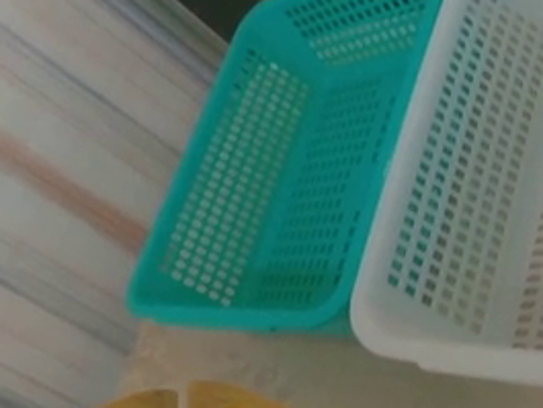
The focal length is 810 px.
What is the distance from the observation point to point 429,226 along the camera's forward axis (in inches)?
21.58

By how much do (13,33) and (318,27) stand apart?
0.33 meters

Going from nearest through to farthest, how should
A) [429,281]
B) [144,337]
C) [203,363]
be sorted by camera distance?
[429,281]
[203,363]
[144,337]

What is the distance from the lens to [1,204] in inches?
32.93

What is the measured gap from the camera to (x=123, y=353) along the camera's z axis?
0.93m

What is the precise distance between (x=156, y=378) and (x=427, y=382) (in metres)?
0.31

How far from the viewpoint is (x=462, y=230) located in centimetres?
56.1

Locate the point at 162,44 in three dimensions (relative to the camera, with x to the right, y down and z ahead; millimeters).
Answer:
(-134, -197, 977)

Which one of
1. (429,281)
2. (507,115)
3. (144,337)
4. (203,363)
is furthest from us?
(144,337)

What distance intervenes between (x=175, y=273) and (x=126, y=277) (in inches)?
8.61

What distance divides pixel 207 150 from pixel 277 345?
0.637 ft

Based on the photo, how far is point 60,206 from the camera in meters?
0.88

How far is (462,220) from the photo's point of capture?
0.56m

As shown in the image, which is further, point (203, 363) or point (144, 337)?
point (144, 337)

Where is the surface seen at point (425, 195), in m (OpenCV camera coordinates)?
(0.101, -0.007, 0.552)

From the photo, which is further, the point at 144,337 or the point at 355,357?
the point at 144,337

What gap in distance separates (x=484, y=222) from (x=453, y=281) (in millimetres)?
52

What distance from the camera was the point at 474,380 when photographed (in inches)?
22.04

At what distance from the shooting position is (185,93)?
99.7 cm

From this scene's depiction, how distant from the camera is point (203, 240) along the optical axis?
2.473 ft

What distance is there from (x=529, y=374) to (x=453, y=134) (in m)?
0.21

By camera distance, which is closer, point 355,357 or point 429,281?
point 429,281

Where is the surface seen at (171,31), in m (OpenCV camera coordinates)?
(-0.123, -0.211, 0.969)
